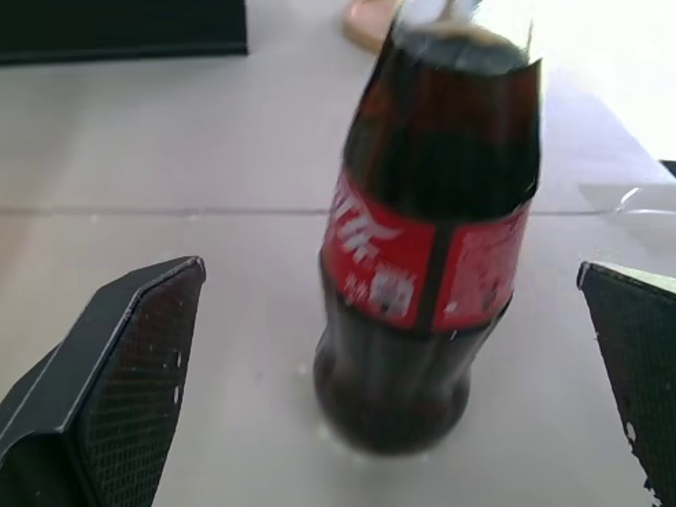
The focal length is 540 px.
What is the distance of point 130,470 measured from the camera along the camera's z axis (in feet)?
0.221

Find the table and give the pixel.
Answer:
(124,177)

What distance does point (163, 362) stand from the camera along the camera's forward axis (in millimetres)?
80

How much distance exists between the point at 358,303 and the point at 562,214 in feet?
0.717

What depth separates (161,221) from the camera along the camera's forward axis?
11.50 inches

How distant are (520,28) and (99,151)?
0.292 meters

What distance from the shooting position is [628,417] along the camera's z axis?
0.088 m

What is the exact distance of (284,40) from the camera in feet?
1.575

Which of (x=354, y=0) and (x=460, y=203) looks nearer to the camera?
(x=460, y=203)

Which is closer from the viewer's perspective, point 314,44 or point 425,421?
point 425,421

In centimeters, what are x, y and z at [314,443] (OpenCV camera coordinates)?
(-0.9, 7.3, 20.9)

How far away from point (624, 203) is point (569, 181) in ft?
0.113

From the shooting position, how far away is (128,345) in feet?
0.221

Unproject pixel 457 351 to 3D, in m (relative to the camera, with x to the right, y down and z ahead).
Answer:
(0.036, 0.030, 0.167)

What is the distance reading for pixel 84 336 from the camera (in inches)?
2.64

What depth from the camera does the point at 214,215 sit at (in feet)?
0.977

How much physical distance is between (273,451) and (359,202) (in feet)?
0.377

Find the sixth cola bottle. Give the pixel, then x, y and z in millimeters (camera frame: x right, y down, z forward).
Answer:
(432,233), at (23, -5, 132)

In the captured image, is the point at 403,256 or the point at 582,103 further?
the point at 582,103
